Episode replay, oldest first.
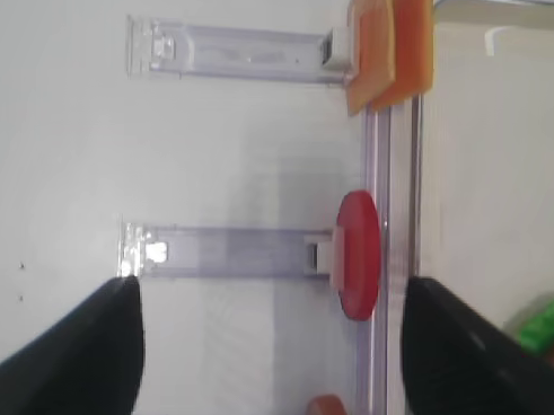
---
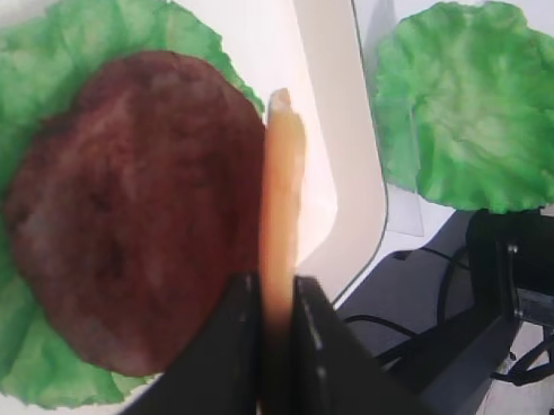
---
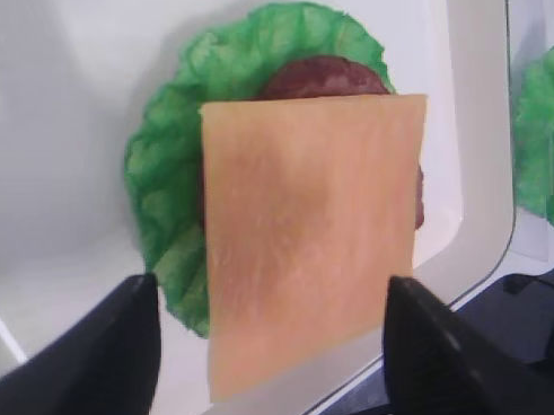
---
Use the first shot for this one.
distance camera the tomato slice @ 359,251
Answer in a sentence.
The distance from the camera to the tomato slice @ 359,251 comes out to 32.2 cm.

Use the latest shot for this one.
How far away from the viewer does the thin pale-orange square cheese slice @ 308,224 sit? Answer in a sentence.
The thin pale-orange square cheese slice @ 308,224 is at a depth of 16.4 cm.

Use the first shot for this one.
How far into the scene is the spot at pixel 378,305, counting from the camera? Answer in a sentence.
The range from the camera to the spot at pixel 378,305 is 39.9 cm.

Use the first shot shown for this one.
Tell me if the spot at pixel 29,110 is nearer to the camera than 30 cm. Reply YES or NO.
NO

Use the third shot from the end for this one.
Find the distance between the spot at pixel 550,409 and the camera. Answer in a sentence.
The spot at pixel 550,409 has a depth from the camera of 7.2 cm.

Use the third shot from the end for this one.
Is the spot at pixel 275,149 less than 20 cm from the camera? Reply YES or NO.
NO

